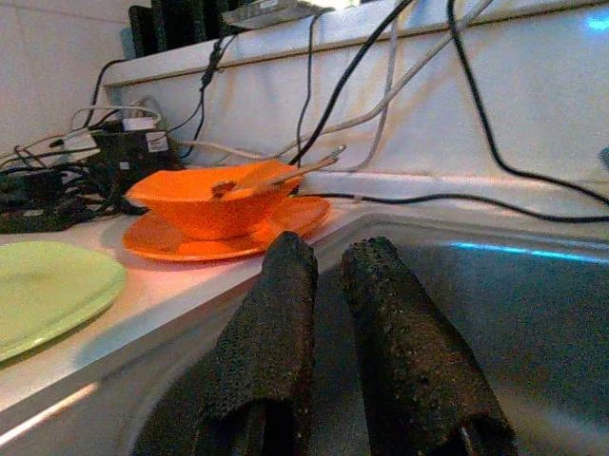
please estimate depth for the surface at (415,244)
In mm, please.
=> 373 millimetres.
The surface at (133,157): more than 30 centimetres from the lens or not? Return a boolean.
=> True
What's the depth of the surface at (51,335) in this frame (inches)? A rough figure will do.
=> 9 inches.
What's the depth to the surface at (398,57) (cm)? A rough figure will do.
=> 43 centimetres.
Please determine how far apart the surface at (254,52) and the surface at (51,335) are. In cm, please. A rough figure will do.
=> 44 centimetres.
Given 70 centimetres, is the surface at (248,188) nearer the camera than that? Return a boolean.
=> True
